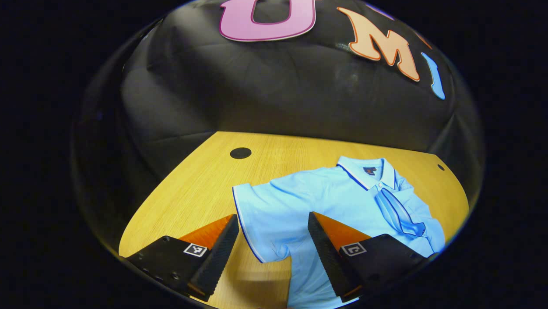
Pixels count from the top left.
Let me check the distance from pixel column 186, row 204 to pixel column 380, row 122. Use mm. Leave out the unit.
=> 548
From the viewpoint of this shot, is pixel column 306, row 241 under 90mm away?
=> No.
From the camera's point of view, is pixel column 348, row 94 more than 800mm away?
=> No.
